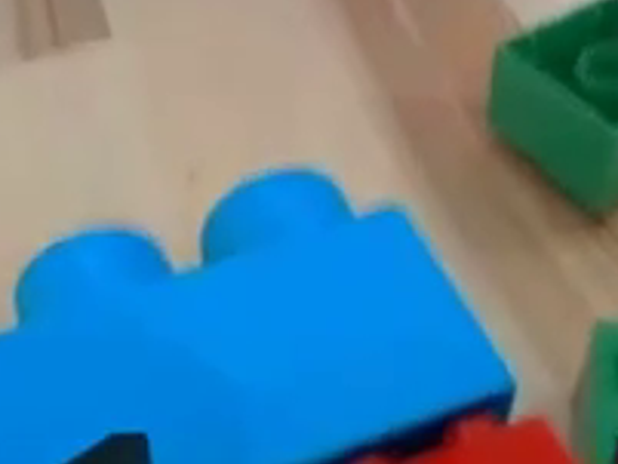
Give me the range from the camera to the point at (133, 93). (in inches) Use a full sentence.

The z-distance from the camera to the point at (133, 93) is 8.9 in.

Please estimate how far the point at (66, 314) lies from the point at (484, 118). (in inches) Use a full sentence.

The distance separating the point at (66, 314) and the point at (484, 118) is roughly 4.2 in.

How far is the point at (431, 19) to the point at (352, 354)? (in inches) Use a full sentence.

The Euclidean distance from the point at (431, 19) to the point at (352, 354) measures 5.0 in.

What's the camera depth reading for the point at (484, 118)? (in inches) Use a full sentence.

From where the picture was taken, the point at (484, 118) is about 8.4 in away.

